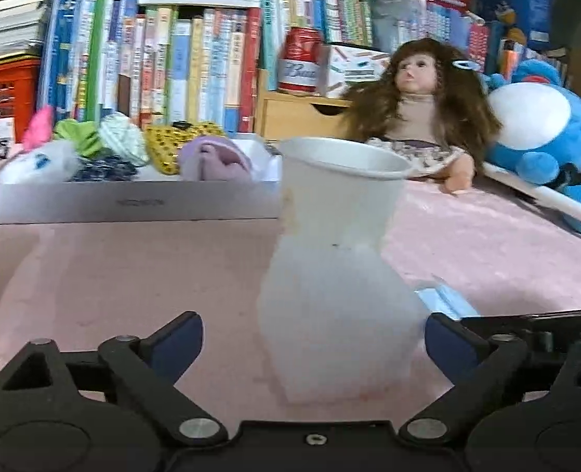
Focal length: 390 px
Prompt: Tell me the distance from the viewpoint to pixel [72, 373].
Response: 8.2 centimetres

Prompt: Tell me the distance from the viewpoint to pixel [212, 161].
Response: 31.5 centimetres

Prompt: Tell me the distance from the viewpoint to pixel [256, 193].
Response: 32.1 centimetres

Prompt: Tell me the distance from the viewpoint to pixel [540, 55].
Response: 66.6 centimetres

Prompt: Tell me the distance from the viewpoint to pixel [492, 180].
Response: 58.2 centimetres

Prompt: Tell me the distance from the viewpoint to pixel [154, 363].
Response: 9.9 centimetres

